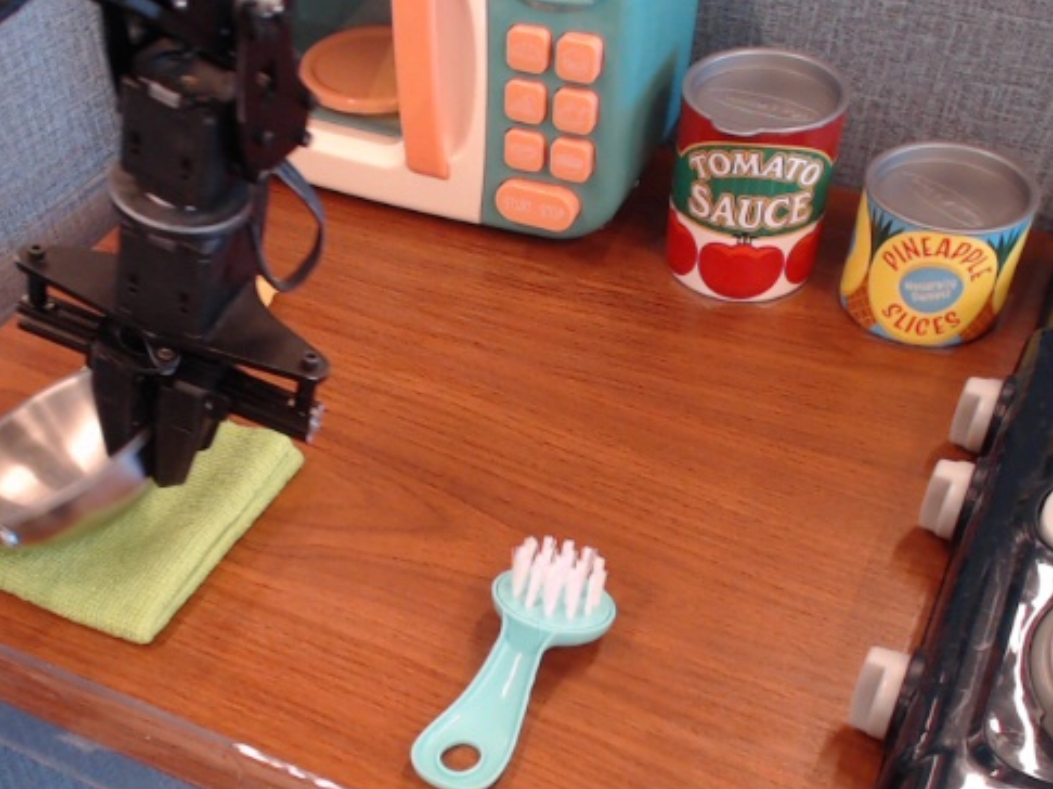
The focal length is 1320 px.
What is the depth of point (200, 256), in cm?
37.6
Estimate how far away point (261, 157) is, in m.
0.362
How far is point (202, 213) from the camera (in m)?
0.366
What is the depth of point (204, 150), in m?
0.351
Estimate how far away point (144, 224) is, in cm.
36.4
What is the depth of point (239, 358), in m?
0.401
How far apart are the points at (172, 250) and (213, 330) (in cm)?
3.3
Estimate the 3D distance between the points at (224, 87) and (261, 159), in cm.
2.1
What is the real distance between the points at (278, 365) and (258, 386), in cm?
2.1
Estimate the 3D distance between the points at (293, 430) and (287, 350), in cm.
2.7
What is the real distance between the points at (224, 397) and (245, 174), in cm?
8.1
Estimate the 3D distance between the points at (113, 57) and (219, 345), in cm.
8.9
